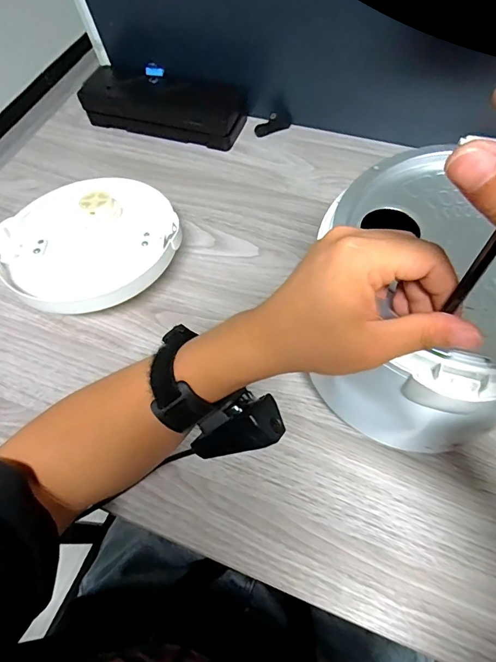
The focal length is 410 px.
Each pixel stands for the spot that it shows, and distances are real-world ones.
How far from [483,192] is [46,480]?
30.8 centimetres

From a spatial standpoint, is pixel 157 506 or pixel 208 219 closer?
pixel 157 506

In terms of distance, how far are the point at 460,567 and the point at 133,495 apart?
29.3cm

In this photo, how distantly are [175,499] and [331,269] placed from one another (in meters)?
0.278

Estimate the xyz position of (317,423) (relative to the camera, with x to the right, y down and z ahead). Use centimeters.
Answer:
(7.1, 9.4, 41.5)

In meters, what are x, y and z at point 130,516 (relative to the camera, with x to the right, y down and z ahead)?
(-0.109, 0.171, 0.378)

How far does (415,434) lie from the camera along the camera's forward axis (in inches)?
13.07

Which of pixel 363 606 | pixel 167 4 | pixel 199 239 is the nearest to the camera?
pixel 363 606

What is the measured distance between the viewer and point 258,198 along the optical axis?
1.878ft

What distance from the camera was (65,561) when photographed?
614 mm

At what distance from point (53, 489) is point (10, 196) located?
1.575 feet

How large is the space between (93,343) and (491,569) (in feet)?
1.451

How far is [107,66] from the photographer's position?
642mm

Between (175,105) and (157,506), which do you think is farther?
(175,105)

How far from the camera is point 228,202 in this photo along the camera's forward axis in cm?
57.2

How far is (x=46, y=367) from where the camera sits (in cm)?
45.5

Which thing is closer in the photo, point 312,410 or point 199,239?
point 312,410

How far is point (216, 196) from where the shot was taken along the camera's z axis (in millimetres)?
578

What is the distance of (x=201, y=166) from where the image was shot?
2.010 feet

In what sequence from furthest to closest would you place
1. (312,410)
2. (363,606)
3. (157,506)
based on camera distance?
(312,410) → (157,506) → (363,606)

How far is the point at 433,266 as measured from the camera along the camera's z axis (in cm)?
20.2

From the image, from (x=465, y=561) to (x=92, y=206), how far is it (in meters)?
0.528

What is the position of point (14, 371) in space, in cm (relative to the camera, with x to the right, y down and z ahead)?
(-25.7, 4.5, 45.0)
